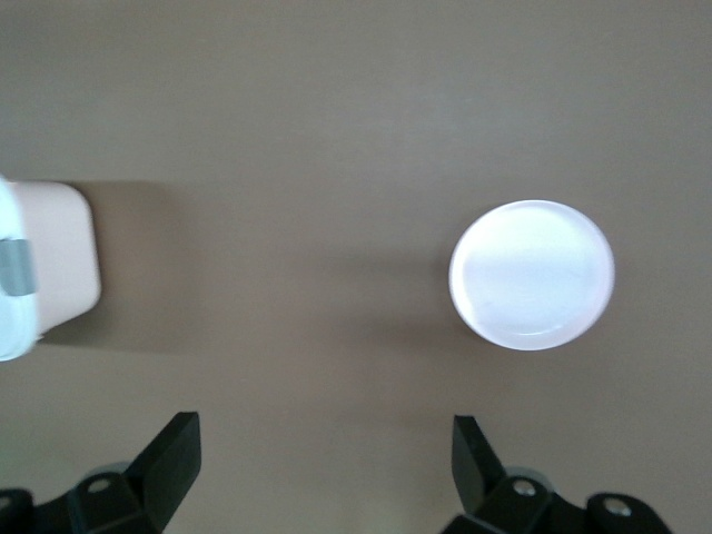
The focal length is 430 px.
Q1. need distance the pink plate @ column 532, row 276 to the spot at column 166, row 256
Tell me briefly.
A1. Looks like 500 mm.

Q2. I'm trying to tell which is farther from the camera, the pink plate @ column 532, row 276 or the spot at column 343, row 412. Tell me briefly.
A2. My answer is the spot at column 343, row 412.

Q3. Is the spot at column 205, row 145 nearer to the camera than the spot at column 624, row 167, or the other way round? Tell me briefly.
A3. The nearer one is the spot at column 624, row 167.

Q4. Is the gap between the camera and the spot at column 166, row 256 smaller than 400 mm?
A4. Nope.

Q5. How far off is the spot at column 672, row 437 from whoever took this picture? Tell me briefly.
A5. Roughly 534 mm from the viewpoint.

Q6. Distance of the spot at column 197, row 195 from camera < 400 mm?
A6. Nope.

